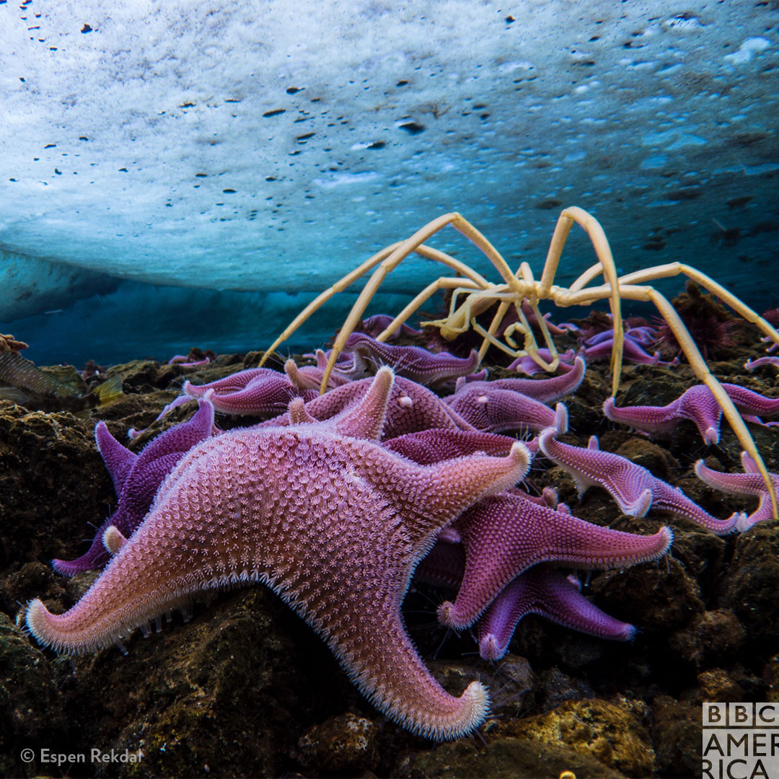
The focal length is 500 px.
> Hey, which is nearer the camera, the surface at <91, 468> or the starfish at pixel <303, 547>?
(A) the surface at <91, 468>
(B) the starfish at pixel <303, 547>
(B)
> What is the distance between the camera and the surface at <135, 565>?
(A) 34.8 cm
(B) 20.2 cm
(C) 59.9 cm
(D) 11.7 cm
(D)
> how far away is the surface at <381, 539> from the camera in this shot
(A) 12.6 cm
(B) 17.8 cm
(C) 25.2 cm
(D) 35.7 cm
(A)
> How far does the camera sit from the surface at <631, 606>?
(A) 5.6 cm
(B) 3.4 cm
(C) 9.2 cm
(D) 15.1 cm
(D)
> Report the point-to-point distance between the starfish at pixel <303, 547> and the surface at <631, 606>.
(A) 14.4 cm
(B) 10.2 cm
(B)
